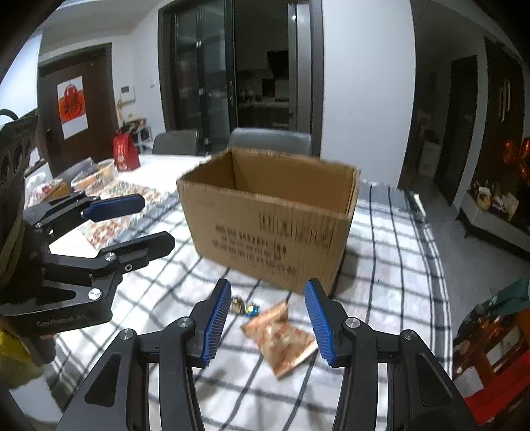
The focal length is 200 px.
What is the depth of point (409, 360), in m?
0.052
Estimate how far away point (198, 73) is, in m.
1.397
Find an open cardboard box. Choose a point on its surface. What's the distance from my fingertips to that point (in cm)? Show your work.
Where the fingertips would meet: at (269, 284), depth ≈ 12.9 cm
Open cardboard box: at (272, 212), depth ≈ 21.4 cm
Forward = object depth - fingertip depth = 21.4 - 12.9 = 8.5 cm
Right of the fingertips ≈ 0.3 cm
Down from the fingertips ≈ -5.3 cm
Straight-line distance = sqrt(forward^2 + right^2 + down^2) = sqrt(8.5^2 + 0.3^2 + (-5.3)^2) = 10.0 cm
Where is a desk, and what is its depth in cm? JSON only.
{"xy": [391, 265], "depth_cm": 32.3}
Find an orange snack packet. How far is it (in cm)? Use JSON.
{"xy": [282, 335], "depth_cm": 20.8}
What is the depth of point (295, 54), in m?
1.153
